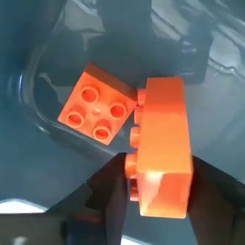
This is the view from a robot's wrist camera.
The physical width of the square orange brick at [98, 105] comes out to 32 mm.
Seen from the camera, the square orange brick at [98, 105] lies at a depth of 118 mm.
